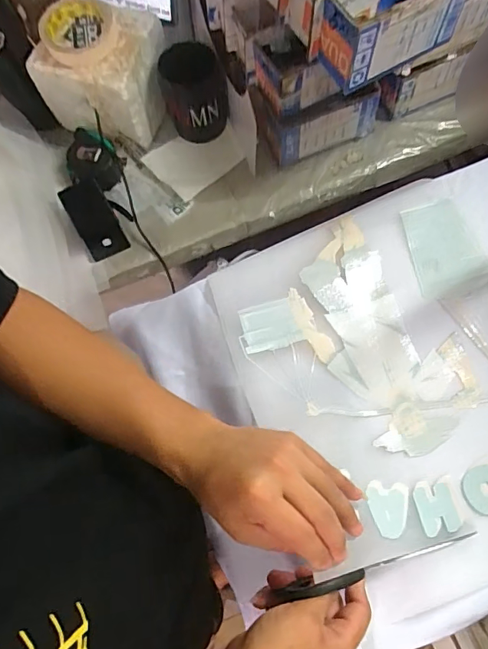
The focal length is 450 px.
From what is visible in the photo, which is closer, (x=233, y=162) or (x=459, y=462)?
(x=459, y=462)

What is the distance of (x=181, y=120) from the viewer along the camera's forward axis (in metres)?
0.703

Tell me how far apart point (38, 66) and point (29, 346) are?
47.5 cm

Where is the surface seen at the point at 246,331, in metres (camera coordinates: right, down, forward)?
(0.004, 0.009, 0.447)

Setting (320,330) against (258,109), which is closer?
(320,330)

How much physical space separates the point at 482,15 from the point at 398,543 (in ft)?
2.203

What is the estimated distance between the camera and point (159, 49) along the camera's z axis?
0.673 meters

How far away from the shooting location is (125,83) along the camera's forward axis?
0.646m

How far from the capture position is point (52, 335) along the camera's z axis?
35.8 cm

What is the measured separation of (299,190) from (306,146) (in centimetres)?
6.1

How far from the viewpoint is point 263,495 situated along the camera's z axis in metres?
0.287

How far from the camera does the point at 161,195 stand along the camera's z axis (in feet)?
2.292

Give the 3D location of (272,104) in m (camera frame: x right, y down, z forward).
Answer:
(0.041, -0.288, 0.632)

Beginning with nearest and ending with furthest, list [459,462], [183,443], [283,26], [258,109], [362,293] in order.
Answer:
1. [183,443]
2. [459,462]
3. [362,293]
4. [283,26]
5. [258,109]

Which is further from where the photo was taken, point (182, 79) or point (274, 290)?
point (182, 79)

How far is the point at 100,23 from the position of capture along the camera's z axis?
2.192 feet

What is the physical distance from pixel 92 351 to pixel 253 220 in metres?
0.387

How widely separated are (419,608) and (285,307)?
0.303 metres

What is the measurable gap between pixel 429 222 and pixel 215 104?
35.9 centimetres

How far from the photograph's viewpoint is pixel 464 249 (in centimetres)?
48.0

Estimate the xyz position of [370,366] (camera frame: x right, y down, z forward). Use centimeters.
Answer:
(12.8, 4.4, 44.2)

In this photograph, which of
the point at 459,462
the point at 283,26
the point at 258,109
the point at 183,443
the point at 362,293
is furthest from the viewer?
the point at 258,109

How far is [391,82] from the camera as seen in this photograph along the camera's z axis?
65.2 cm
